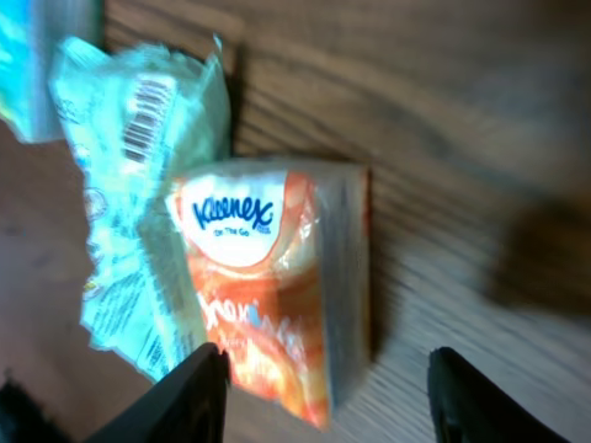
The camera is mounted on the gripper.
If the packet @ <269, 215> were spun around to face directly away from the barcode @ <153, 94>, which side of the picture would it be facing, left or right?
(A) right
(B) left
(A) right

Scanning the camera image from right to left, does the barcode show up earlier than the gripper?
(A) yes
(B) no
(B) no

